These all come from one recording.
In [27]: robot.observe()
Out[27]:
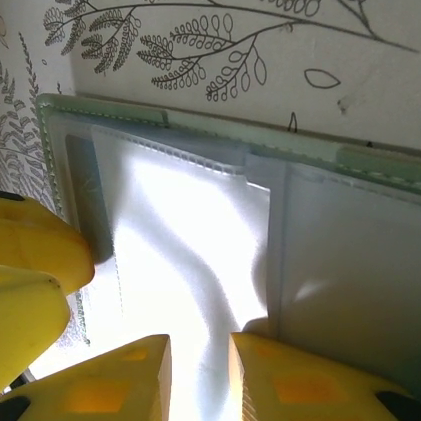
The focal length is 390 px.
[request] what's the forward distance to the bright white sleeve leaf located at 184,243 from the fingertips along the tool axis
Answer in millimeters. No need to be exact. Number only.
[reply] 18
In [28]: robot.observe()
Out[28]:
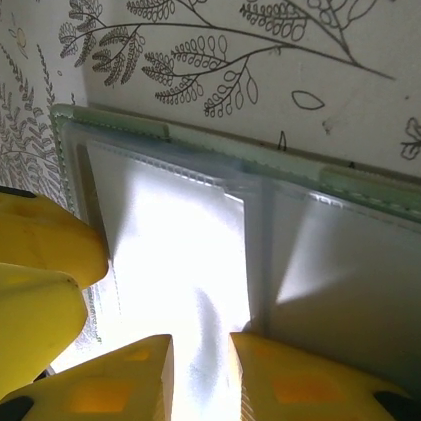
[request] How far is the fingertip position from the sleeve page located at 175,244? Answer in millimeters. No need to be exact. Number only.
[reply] 30
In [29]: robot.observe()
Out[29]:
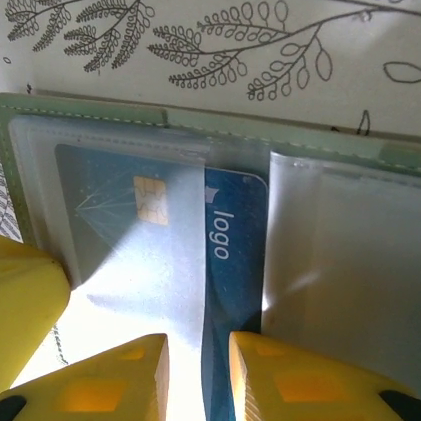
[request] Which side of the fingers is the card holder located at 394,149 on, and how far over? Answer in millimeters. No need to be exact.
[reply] 30 right
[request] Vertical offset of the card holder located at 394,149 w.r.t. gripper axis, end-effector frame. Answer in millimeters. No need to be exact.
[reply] 53 up
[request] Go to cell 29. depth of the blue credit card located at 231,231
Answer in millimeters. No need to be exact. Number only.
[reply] 81
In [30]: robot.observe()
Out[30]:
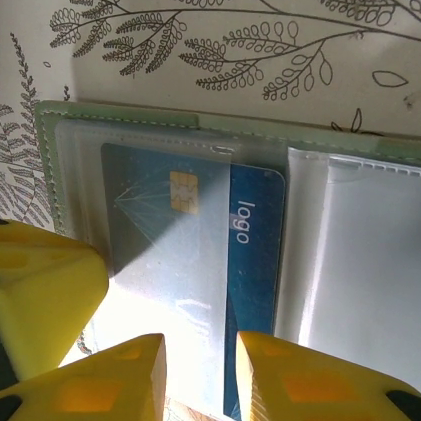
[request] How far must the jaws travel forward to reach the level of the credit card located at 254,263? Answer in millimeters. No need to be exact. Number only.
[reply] 17
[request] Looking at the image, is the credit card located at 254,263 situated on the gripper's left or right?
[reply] right
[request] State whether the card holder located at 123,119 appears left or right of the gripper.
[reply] left
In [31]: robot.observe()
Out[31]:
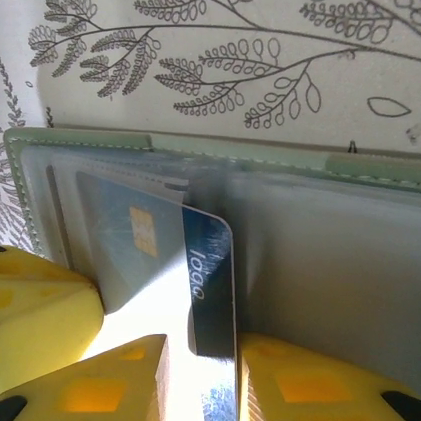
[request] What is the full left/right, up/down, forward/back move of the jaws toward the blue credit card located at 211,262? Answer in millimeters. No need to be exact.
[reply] 2 right; 24 up; 1 forward
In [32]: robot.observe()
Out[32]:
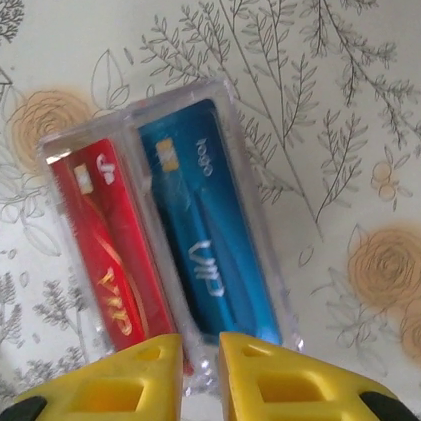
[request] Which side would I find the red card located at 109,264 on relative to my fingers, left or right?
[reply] left
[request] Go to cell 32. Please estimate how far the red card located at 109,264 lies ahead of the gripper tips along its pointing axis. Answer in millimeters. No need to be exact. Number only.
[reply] 61
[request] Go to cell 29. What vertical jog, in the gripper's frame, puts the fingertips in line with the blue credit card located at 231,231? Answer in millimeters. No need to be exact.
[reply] 32 up
